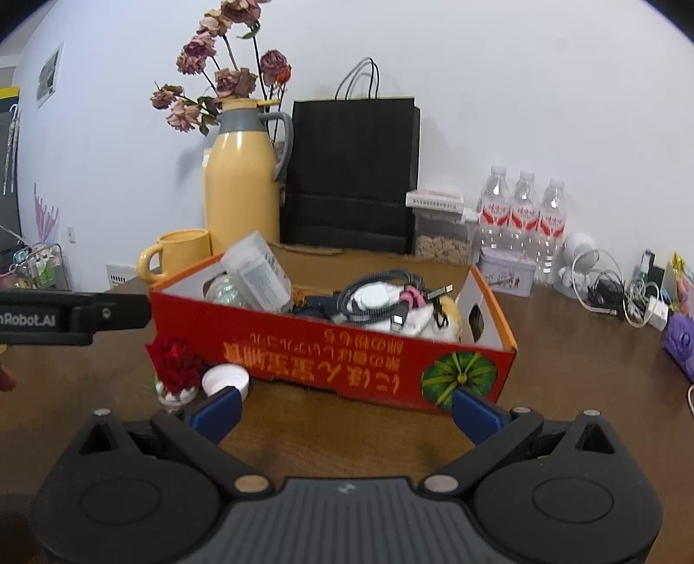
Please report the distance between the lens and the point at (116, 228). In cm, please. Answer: 101.1
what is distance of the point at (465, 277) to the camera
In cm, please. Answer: 42.5
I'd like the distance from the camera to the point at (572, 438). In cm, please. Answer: 6.5
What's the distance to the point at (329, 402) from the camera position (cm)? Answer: 26.5
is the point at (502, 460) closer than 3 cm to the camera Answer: no
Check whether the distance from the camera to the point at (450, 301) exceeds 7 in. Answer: yes
